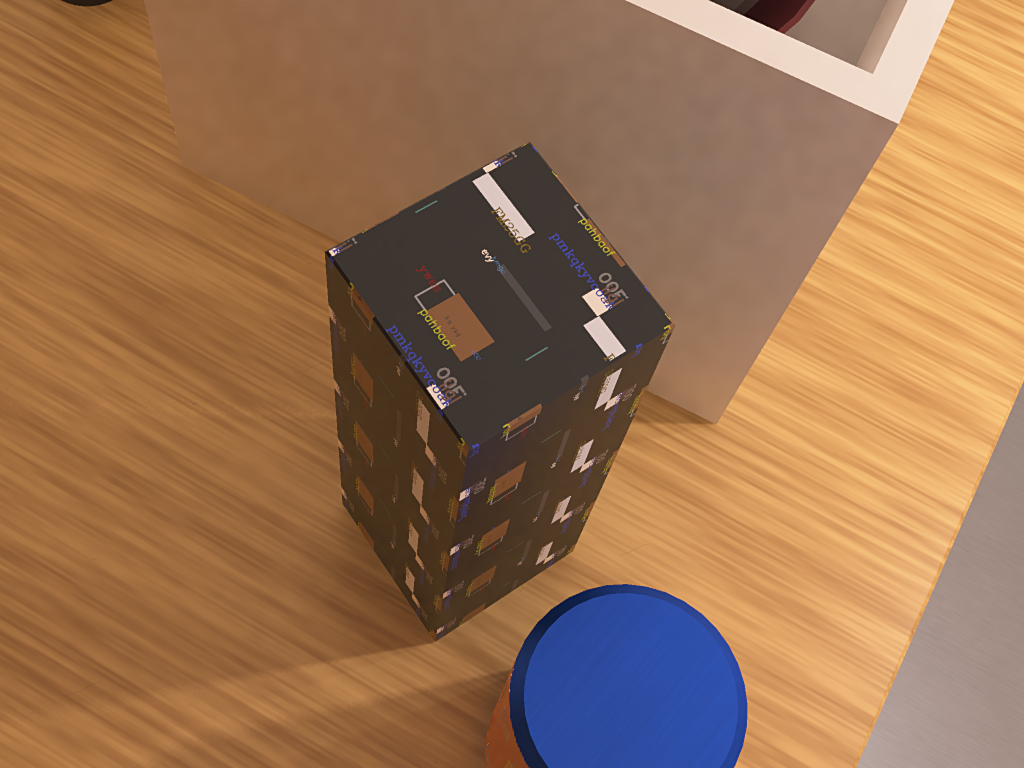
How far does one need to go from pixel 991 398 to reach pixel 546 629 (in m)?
0.27

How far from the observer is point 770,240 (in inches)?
17.58

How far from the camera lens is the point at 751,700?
528 millimetres

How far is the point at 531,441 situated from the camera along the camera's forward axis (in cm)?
36.6

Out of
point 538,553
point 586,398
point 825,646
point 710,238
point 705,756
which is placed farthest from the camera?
point 825,646

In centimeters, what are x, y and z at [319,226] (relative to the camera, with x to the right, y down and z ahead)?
(-8.4, -6.8, 59.0)

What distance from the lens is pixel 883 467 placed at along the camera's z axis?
57.3 cm

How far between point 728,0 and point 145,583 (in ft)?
1.13

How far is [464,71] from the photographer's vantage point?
0.45 m

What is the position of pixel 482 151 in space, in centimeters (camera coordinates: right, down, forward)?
(-1.0, -8.2, 48.1)

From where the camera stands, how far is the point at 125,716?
50.4cm

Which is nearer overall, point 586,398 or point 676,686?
point 586,398

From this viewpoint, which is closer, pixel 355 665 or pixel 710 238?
pixel 710 238

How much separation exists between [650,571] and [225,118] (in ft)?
0.82

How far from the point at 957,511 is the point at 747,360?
12.5 cm

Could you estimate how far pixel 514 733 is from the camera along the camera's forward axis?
1.346 feet

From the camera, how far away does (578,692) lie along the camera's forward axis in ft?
1.35
